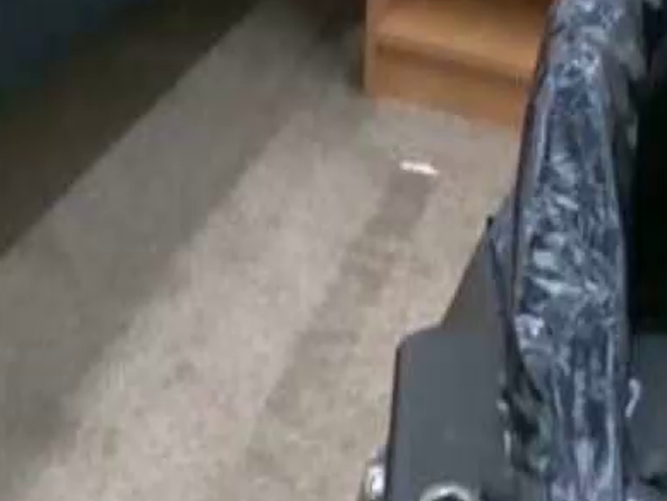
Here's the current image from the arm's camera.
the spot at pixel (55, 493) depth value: 25.4 in
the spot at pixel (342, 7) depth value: 51.0 in
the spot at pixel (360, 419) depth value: 27.5 in
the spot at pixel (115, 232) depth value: 34.4 in
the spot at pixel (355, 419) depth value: 27.5 in
